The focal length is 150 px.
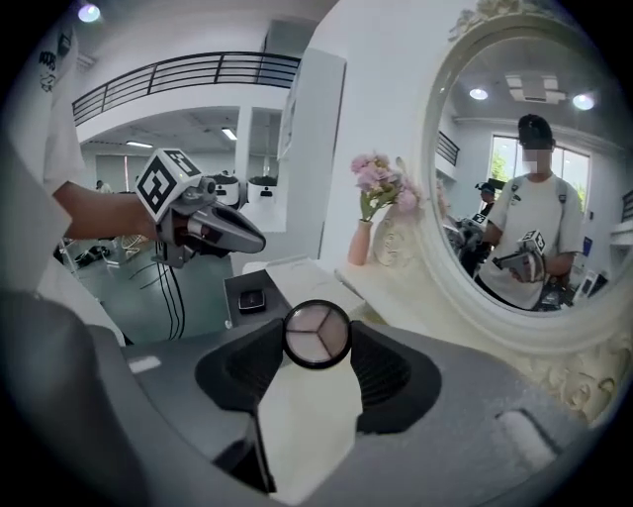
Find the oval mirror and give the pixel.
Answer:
[524,188]

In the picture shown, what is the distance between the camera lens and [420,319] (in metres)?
0.260

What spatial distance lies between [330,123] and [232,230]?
0.876m

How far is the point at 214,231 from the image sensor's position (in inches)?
6.53

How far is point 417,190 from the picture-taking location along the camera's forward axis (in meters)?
0.274

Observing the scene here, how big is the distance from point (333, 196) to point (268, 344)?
2.721ft

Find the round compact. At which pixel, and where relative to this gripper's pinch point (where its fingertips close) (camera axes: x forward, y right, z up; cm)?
(316, 336), offset (-1.4, 0.7, -0.7)

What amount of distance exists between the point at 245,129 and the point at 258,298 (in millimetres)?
2776

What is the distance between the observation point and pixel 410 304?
30.2cm

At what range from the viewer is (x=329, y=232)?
0.881 m

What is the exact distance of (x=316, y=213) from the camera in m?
0.915

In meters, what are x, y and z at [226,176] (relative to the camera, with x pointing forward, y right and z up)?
(1.751, -1.224, 0.971)

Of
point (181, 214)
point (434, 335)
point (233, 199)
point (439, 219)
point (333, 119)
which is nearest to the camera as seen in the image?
point (181, 214)

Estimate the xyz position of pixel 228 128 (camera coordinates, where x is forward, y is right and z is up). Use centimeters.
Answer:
(259.4, -201.6, 275.4)

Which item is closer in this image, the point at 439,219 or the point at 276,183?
the point at 439,219

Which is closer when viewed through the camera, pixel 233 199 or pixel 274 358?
pixel 274 358

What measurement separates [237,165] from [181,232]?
8.541ft

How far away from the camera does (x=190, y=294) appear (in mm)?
1180

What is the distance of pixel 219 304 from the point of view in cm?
117.6
